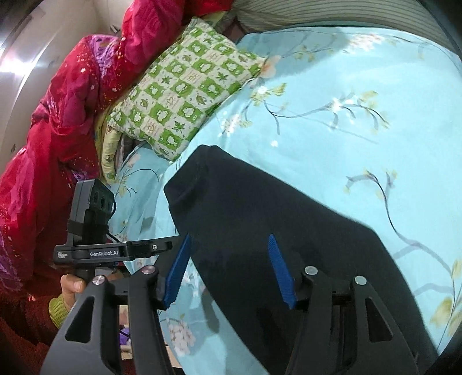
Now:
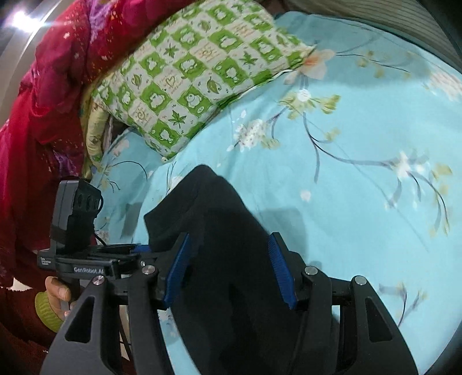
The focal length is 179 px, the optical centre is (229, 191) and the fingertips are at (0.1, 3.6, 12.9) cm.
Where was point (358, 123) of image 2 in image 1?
[300, 93]
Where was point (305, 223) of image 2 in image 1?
[277, 158]
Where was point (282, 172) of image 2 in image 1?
[256, 137]
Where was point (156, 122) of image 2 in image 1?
[163, 131]
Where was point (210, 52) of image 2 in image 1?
[195, 76]
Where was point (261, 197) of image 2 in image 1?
[245, 156]
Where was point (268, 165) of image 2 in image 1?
[247, 137]
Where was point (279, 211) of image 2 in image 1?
[259, 158]
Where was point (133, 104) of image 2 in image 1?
[143, 121]
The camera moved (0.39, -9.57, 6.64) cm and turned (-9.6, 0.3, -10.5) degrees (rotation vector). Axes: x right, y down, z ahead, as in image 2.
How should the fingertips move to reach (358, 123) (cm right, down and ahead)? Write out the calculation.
In image 1: (300, 93)
Lens distortion: too large to triangulate
Depth: about 14.1 cm
Right of the camera: about 13.7 cm
Down from the camera: about -7.1 cm
From the fingertips = (right, down, depth) - fingertips = (13.7, -7.1, 14.1) - (0.1, 3.6, 12.9) = (13.6, -10.7, 1.2) cm
Between the fingers? no
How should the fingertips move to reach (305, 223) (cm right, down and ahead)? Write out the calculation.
In image 1: (277, 158)
Lens distortion: small
With the camera's turn undone = (277, 158) rotated by (9.6, -0.3, 10.5) degrees = (286, 136)
Parallax in y = 136 - 223 = -87 px
Pixels from centre = 136 - 191 = -55 px
Depth = (focal length * move down - pixels from centre * move ahead) / parallax = (179 * (-9.57) - (-55) * 6.64) / (-87) = (-1713.03 - (-365.2)) / (-87) = -1347.83 / (-87) = 15.5 cm
Right of the camera: about 7.1 cm
Down from the camera: about 3.1 cm
From the fingertips = (right, down, depth) - fingertips = (7.1, 3.1, 15.5) - (0.1, 3.6, 12.9) = (7.0, -0.5, 2.6) cm
Between the fingers? no
